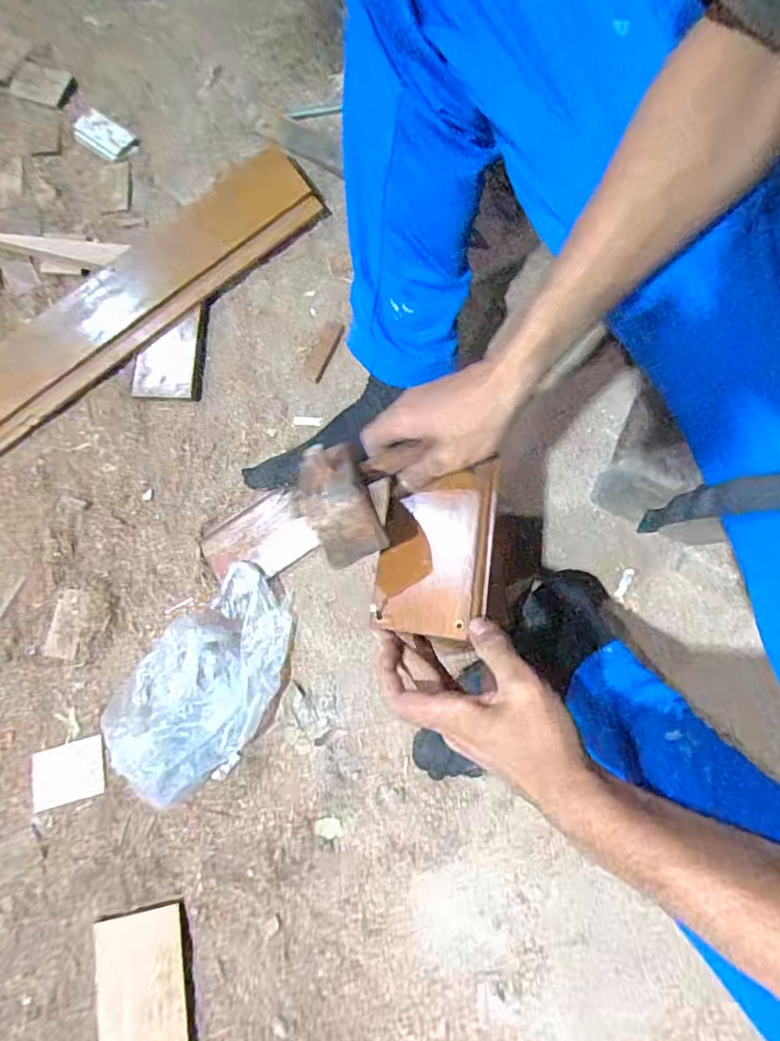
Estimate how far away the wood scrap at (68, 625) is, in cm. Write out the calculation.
Endpoints: (79, 588), (56, 660)
True span: about 8.6 cm
Apparent span = sqrt((79 - 56)^2 + (660 - 588)^2) = 76 px
Focal length: about 540 px
Depth = focal length * true span / apparent span = 540 * 8.6 / 76 = 61.1 cm
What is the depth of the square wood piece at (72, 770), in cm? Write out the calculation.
Endpoints: (30, 785), (104, 763)
True span: about 8.3 cm
Apparent span = sqrt((104 - 30)^2 + (785 - 763)^2) = 77 px
Depth = focal length * true span / apparent span = 540 * 8.3 / 77 = 58.2 cm
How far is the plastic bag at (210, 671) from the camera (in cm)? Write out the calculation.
Endpoints: (280, 592), (130, 790)
True span: about 25.5 cm
Apparent span = sqrt((280 - 130)^2 + (790 - 592)^2) = 248 px
Depth = focal length * true span / apparent span = 540 * 25.5 / 248 = 55.5 cm
